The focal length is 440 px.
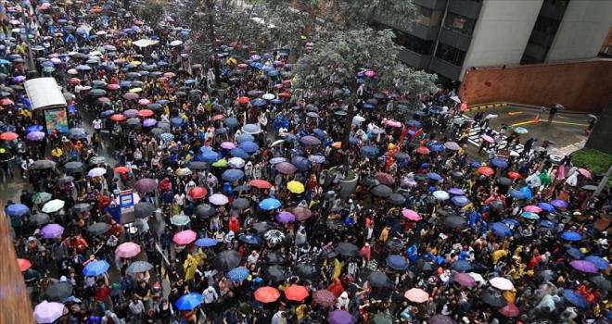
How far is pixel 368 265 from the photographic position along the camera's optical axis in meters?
16.6

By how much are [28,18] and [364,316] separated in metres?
40.7

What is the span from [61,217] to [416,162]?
16560mm

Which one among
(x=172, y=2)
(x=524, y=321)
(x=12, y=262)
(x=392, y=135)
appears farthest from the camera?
(x=172, y=2)

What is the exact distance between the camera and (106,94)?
1046 inches

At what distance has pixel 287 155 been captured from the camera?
71.0 ft

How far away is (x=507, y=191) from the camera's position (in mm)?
21703

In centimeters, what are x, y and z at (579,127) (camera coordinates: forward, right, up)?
(3575, 2201, 280)

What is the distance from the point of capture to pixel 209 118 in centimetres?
2541

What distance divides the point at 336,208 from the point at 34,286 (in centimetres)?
1014

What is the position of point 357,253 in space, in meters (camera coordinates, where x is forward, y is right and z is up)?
(14.68, 1.70, -3.02)

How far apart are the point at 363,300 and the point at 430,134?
1478cm

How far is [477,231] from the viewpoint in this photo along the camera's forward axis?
695 inches

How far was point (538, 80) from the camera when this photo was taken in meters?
38.1

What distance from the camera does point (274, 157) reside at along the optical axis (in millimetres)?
20844

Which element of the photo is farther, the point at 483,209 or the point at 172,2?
the point at 172,2

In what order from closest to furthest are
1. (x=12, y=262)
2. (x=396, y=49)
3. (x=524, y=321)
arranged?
(x=12, y=262) < (x=524, y=321) < (x=396, y=49)

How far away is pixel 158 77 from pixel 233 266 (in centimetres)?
1960

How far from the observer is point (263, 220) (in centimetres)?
1738

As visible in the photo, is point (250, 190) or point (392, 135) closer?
point (250, 190)

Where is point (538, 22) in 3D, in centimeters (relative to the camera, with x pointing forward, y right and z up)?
(3788, 1984, 1192)

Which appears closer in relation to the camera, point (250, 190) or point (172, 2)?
point (250, 190)

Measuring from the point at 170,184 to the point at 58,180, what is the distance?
13.4ft
